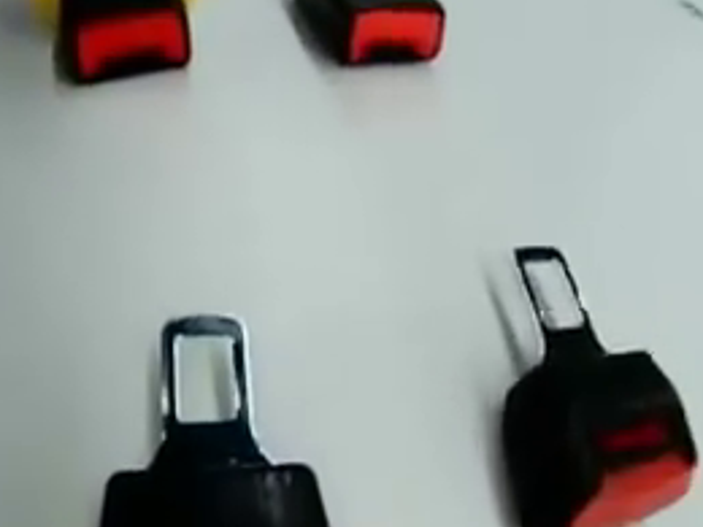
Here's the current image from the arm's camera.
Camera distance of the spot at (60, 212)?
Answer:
Approximately 6.7 inches
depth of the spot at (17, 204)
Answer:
Approximately 6.7 inches
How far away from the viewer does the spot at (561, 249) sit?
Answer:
Approximately 8.0 inches
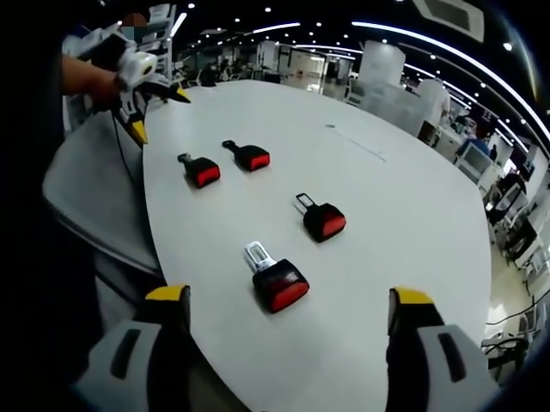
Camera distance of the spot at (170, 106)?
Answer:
Approximately 31.8 inches
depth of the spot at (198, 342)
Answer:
Approximately 5.6 inches
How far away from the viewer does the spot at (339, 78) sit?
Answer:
Approximately 167.8 inches
